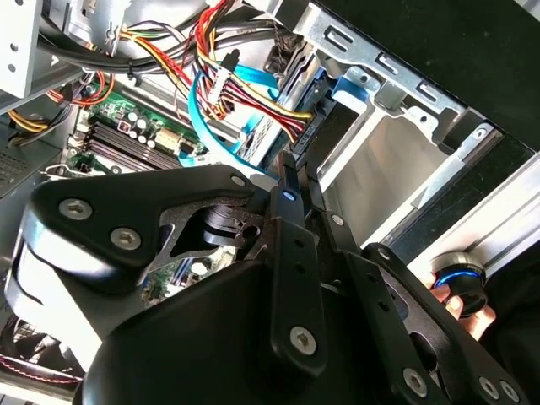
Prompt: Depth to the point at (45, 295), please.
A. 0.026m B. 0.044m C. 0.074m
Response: C. 0.074m

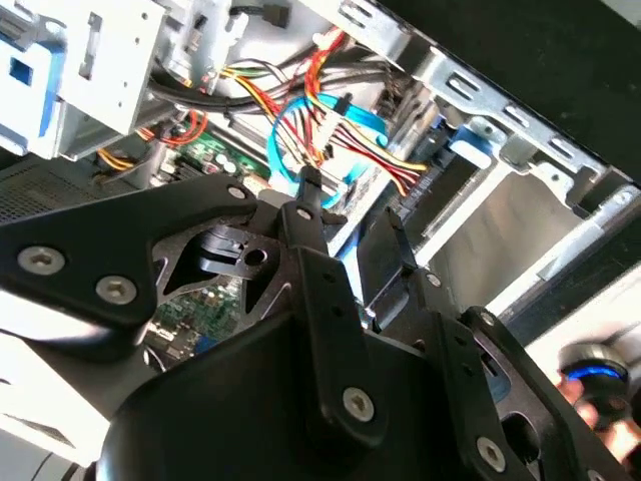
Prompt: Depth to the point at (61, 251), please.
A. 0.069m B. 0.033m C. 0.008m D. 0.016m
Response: A. 0.069m

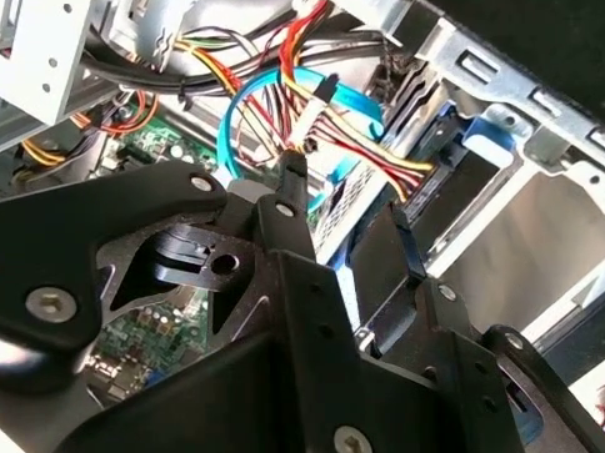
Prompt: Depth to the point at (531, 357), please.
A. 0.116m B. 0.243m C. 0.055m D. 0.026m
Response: A. 0.116m

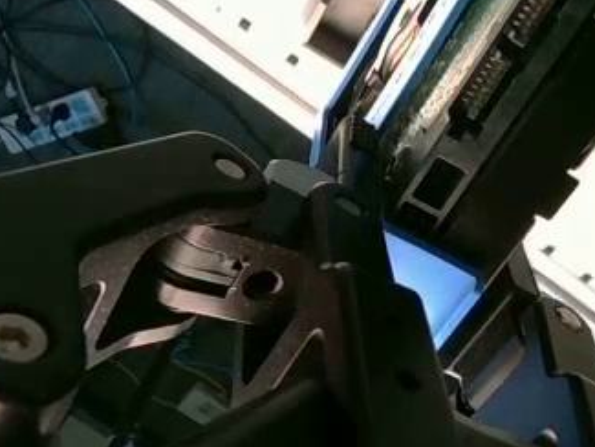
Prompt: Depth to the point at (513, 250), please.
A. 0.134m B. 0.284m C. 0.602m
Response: A. 0.134m

